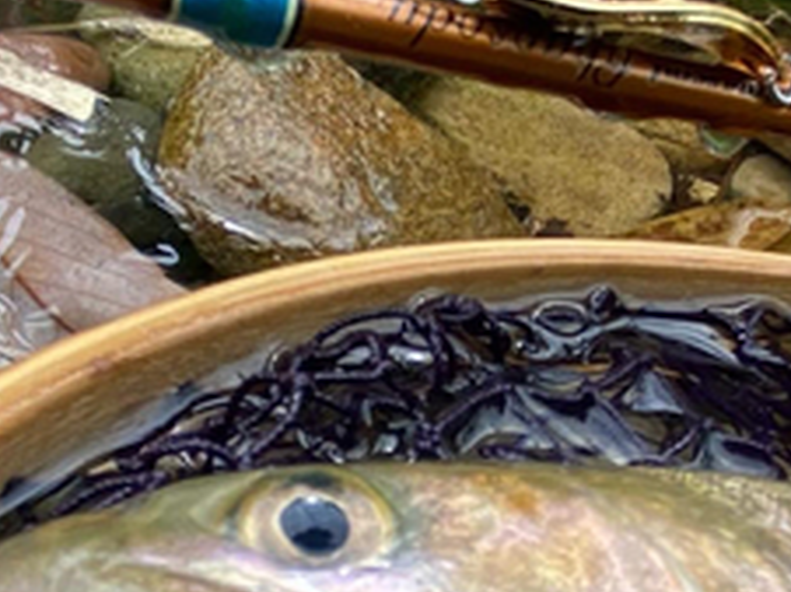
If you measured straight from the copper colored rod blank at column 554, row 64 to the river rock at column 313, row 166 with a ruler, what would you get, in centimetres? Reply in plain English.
That's roughly 7.3 cm.

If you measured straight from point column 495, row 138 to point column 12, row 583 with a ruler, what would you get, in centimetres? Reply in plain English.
That's roughly 16.8 cm.

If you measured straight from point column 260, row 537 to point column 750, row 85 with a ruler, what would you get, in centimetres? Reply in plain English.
That's roughly 9.4 cm.

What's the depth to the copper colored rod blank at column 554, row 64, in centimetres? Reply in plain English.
21.6 cm from the camera.

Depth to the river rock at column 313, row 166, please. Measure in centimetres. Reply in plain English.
28.1 cm or so.

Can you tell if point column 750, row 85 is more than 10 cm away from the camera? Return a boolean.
true

